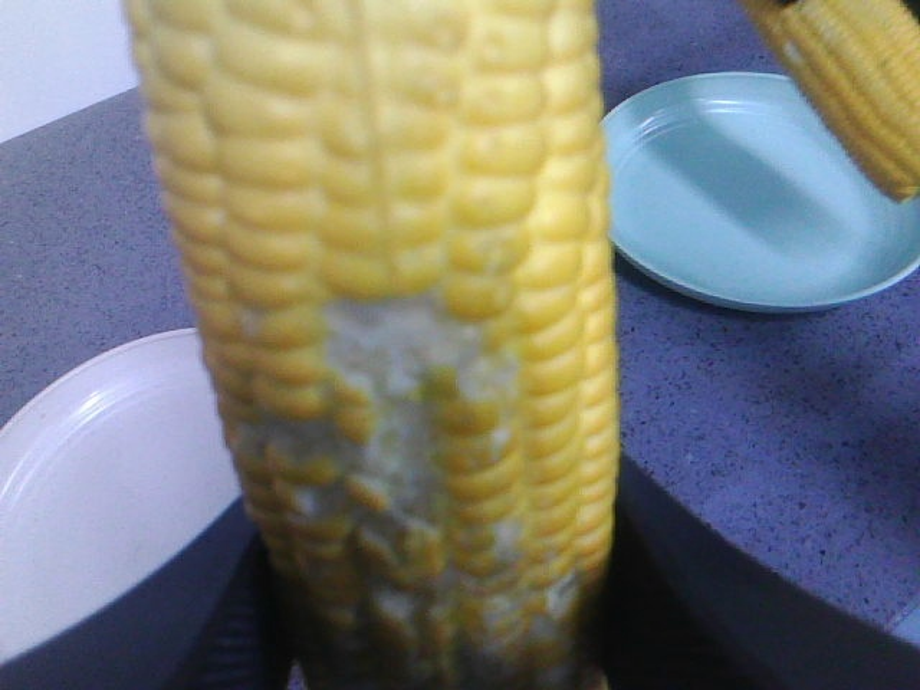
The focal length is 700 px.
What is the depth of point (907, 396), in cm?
34.5
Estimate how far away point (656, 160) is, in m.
0.45
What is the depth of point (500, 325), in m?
0.07
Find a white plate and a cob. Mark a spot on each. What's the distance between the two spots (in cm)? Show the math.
White plate: pixel (117, 470), depth ~ 35.7 cm
Cob: pixel (381, 168), depth ~ 6.5 cm
Gap in the image plane ~ 18.2 cm
Depth gap = 35.7 - 6.5 = 29.2 cm
Straight-line distance = sqrt(gap in the image plane**2 + depth gap**2) = sqrt(18.2**2 + 29.2**2) = 34.4 cm
